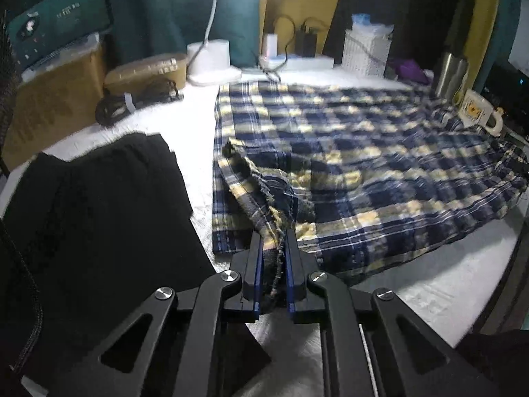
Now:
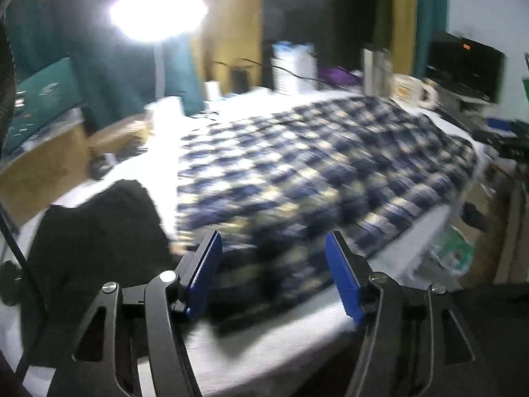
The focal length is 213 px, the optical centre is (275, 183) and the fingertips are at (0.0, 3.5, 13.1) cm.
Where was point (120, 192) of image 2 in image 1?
[128, 150]
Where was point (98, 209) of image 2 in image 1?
[96, 169]
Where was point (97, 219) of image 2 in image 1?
[93, 182]
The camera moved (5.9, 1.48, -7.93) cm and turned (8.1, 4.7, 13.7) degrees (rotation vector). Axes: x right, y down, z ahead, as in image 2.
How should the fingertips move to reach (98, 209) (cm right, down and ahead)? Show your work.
Same point in image 1: (96, 169)
Lens distortion: large, but it mostly cancels out here
Without the rotation = (96, 169) rotated by (-8.1, -4.7, -13.7) degrees = (67, 248)
Shift in y = 248 − 209 = 39 px
Pixels from centre = 248 − 183 = 65 px
Depth = (focal length × move down − pixels from centre × move ahead) / shift = (213 × 1.48 − 65 × (-7.93)) / 39 = (315.24 − (-515.45)) / 39 = 830.69 / 39 = 21.3 cm
Right of the camera ≈ -24.0 cm
Down from the camera ≈ 3.6 cm
Offset = (right, down, depth) − fingertips = (-24.0, 3.6, 21.3) − (0.0, 3.5, 13.1) = (-24.0, 0.1, 8.2) cm
Would the fingertips close on that exact spot? no
